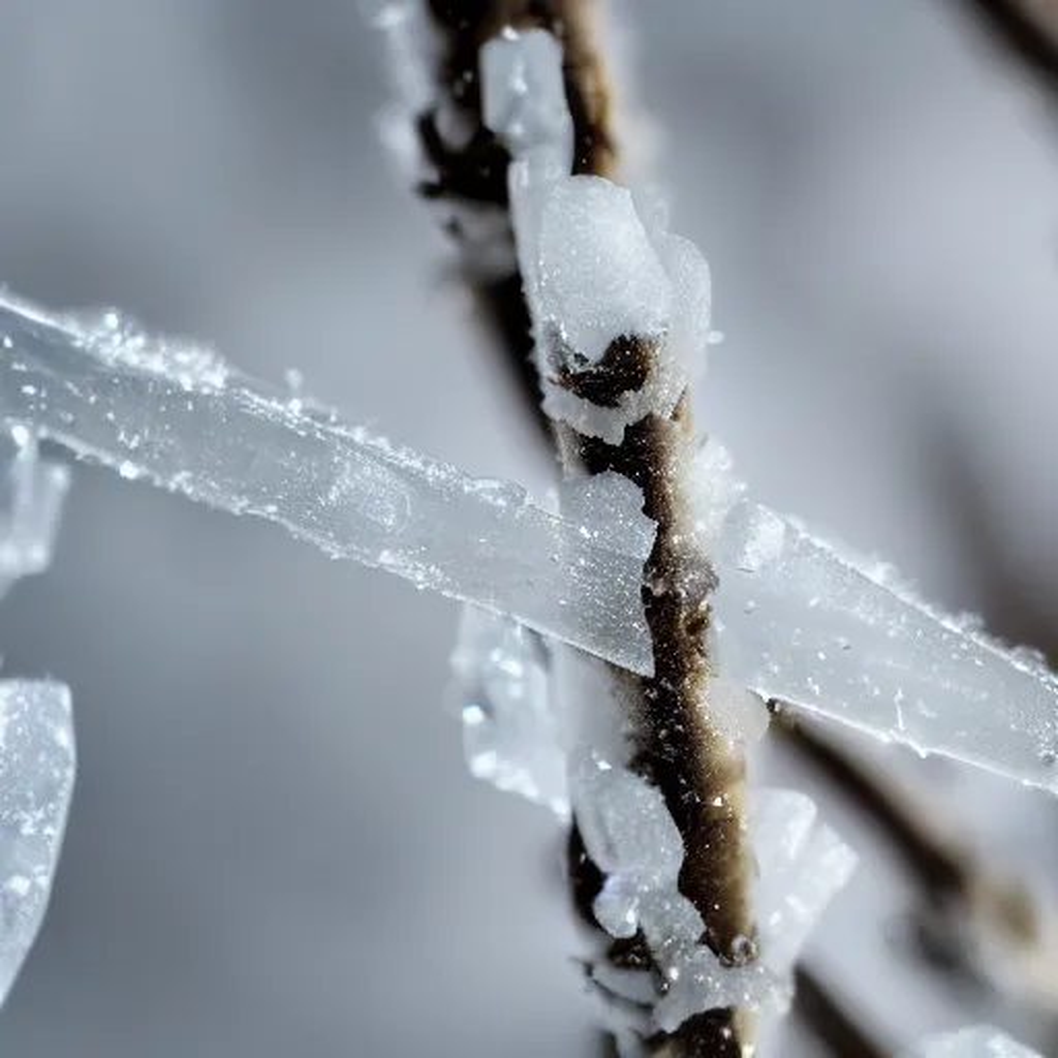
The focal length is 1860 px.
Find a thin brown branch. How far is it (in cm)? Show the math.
Position in the image: (641, 455)
Endpoints: (492, 1), (740, 1050)
Span in the image = √((740 - 492)² + (1050 - 1)²) = 1078 px
Actual span ≈ 5.1 cm
Depth = focal length · actual span / span in the image = 1860 · 5.1 / 1078 = 8.8 cm
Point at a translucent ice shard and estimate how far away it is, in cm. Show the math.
Position in the image: (509, 709)
Endpoints: (478, 610), (558, 815)
Span in the image = √((558 - 478)² + (815 - 610)²) = 220 px
Actual span ≈ 1.2 cm
Depth = focal length · actual span / span in the image = 1860 · 1.2 / 220 = 10.1 cm
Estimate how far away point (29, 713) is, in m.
0.098
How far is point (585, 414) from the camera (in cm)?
8.1
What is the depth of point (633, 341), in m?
0.080
